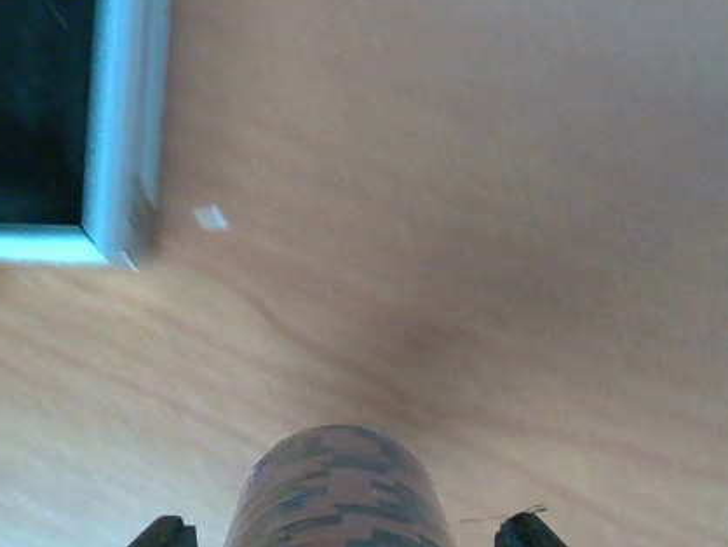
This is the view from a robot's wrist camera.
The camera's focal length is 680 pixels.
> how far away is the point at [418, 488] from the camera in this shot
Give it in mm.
106 mm
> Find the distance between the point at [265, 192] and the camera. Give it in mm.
173 mm
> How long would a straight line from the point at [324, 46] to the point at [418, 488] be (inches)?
4.6 in
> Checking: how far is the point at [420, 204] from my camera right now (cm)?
17.3 cm
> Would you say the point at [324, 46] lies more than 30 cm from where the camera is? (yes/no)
no
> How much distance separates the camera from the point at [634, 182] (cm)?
17.4 cm
